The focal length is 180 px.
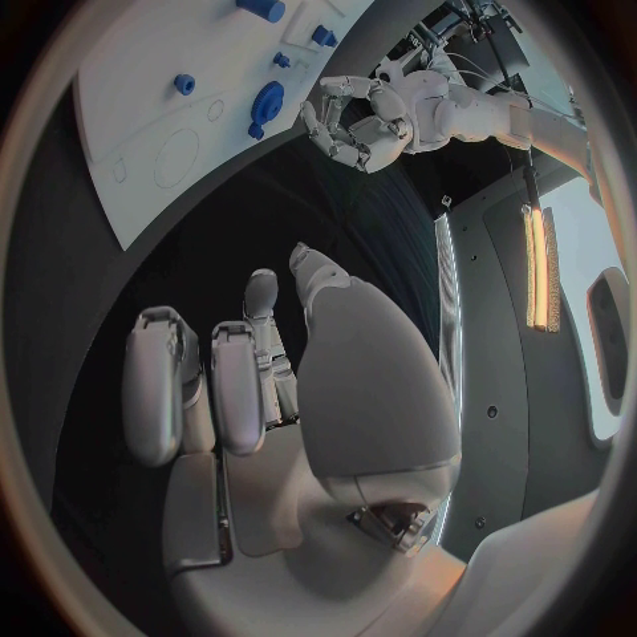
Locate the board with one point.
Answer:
(159, 108)

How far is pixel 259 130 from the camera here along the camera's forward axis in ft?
0.803

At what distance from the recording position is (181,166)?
17.2 cm

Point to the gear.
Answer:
[267,97]
